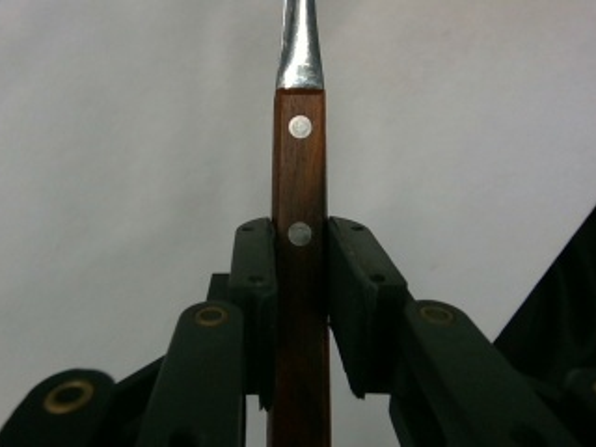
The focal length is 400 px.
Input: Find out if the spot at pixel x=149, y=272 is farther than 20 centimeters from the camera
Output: no
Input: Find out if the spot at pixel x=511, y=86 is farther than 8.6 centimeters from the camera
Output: yes
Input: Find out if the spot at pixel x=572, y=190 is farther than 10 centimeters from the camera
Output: yes
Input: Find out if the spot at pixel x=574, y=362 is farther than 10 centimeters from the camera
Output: yes
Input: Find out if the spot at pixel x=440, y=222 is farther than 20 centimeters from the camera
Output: no
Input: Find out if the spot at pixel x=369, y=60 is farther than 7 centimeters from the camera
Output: yes
